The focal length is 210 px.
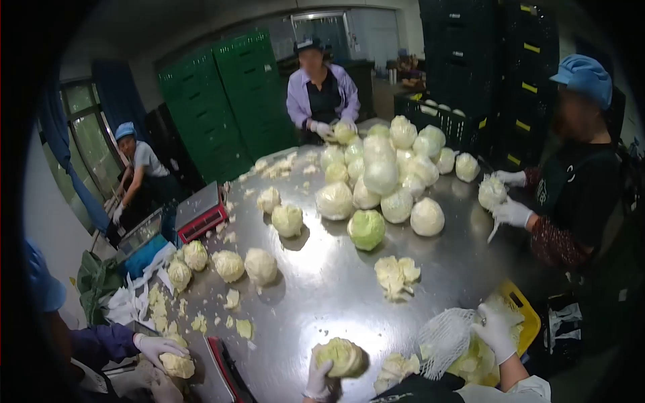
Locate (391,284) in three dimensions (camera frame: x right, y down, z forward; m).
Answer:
(0.145, 0.237, 0.589)

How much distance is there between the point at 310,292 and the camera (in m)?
0.63

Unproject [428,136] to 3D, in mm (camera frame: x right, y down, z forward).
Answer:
(401, -336, 887)

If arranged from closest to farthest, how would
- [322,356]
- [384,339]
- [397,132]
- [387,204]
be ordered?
1. [322,356]
2. [384,339]
3. [387,204]
4. [397,132]

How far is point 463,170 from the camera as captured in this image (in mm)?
878

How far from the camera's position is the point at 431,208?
654 mm

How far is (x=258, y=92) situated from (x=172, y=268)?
6.660 ft

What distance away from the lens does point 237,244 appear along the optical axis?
2.727 feet

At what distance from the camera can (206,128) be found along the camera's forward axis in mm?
2063

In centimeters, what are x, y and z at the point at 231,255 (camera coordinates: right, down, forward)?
(-41.4, 18.2, 66.6)

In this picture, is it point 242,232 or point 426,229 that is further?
point 242,232

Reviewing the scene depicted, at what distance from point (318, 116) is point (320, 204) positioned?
810 mm

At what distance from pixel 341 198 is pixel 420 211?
28.2cm

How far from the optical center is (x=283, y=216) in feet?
2.43

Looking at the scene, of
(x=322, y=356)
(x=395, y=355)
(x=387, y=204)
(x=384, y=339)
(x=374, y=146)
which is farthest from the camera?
(x=374, y=146)

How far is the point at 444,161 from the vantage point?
914mm

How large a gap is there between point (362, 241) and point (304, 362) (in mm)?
427

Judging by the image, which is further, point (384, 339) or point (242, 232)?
point (242, 232)

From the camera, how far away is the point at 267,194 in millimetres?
865

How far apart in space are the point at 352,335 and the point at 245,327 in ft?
1.21

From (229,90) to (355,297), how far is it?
99.25 inches

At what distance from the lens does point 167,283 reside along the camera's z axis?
0.76 m

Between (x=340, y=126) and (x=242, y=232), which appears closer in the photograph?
(x=242, y=232)
